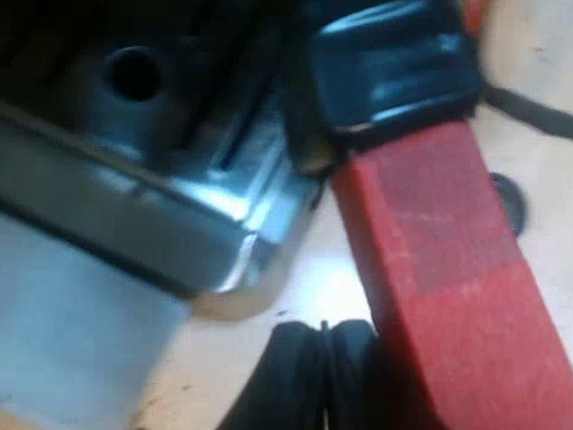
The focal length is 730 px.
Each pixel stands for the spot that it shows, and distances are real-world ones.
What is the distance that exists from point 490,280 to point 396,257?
13 mm

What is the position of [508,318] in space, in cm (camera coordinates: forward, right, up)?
(10.0, 3.0, -1.4)

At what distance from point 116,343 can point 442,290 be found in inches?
5.98

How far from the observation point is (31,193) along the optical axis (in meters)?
0.234

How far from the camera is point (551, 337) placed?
10.1cm

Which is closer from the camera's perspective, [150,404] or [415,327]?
[415,327]

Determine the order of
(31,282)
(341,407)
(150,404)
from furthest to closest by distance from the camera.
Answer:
(150,404), (31,282), (341,407)

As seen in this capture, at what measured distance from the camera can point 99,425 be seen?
0.224m

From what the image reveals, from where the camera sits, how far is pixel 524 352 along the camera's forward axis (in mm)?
100

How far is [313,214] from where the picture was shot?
281 mm

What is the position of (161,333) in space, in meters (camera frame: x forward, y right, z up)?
(0.232, -0.040, -0.038)

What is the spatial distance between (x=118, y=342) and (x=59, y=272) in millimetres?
29

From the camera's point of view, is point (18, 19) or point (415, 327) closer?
point (415, 327)

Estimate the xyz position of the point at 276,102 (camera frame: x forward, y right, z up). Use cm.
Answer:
(24.4, -0.3, 3.8)

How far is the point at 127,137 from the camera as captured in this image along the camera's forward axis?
9.35 inches

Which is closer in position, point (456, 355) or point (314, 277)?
point (456, 355)

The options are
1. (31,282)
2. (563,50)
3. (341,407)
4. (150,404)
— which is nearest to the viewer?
(341,407)

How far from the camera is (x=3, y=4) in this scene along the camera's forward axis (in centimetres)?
24.0

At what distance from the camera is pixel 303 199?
0.798 ft

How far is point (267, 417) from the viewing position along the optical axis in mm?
86

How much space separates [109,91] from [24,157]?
0.034 m

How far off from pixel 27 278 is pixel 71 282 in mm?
13

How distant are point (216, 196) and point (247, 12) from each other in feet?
0.214
